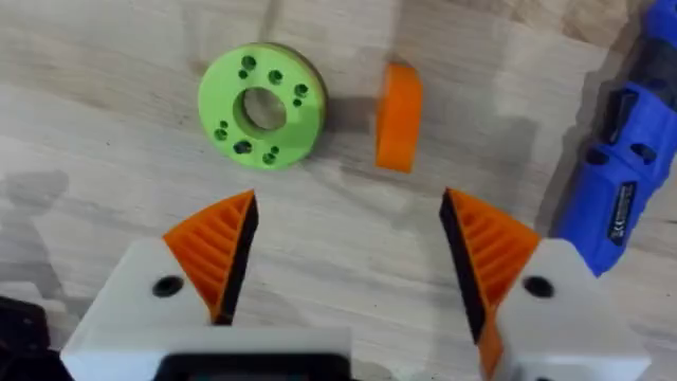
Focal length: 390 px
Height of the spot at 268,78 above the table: 2.1 cm
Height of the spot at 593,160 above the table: 2.7 cm
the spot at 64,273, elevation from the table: 0.0 cm
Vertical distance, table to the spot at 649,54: 2.4 cm
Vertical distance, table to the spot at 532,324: 22.2 cm
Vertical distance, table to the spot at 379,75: 0.0 cm
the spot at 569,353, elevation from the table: 22.7 cm
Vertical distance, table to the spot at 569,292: 21.3 cm
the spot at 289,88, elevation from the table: 2.1 cm
